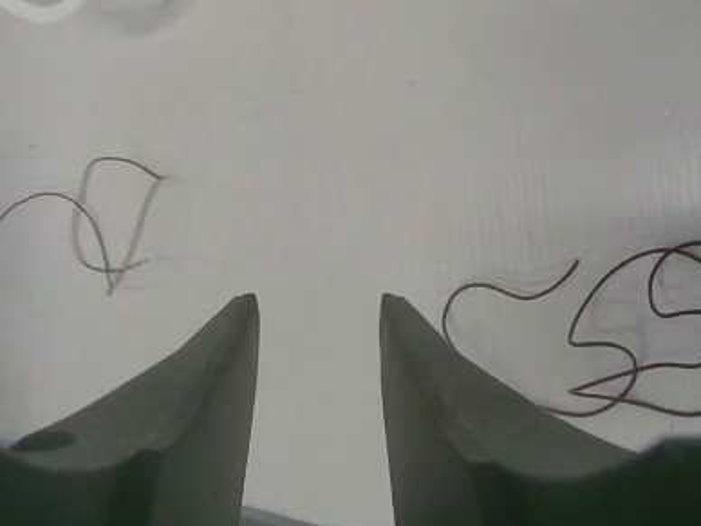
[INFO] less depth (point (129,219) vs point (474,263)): point (474,263)
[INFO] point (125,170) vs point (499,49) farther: point (125,170)
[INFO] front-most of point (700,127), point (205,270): point (700,127)
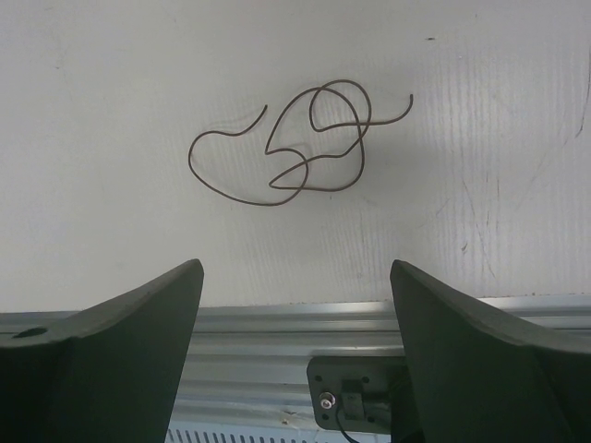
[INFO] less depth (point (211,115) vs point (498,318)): point (498,318)
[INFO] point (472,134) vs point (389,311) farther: point (389,311)
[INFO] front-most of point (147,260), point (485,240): point (485,240)
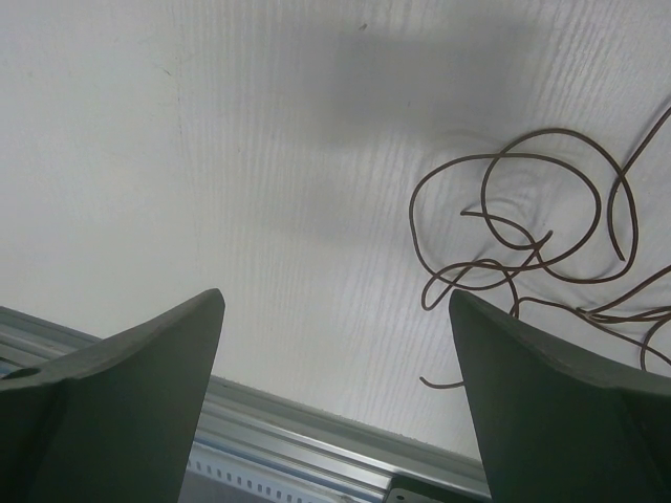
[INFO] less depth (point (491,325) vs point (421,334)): point (491,325)
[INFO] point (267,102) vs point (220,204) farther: point (220,204)
